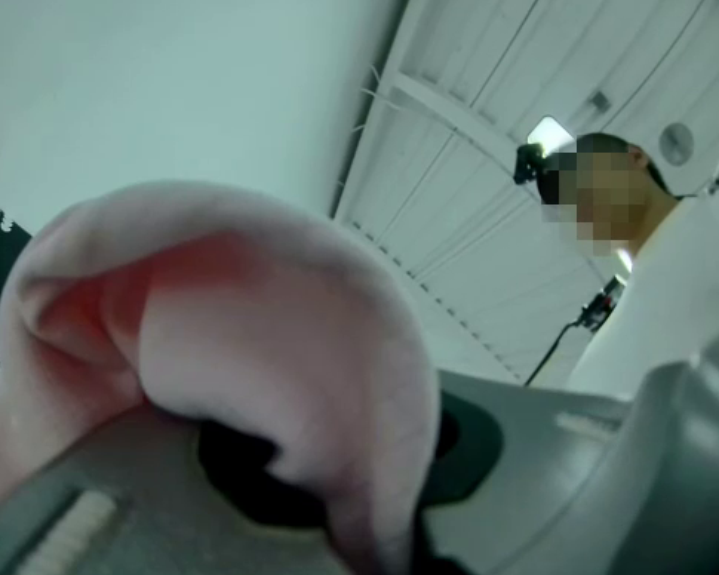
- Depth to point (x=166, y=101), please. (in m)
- Approximately 0.511 m.
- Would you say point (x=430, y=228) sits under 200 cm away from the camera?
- No.
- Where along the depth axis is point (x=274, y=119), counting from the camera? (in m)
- Approximately 1.057 m.
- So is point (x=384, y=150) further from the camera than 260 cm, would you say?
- No.
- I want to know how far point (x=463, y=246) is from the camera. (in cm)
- Approximately 225.7 cm.
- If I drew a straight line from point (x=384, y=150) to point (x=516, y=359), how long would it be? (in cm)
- Approximately 323.9 cm.
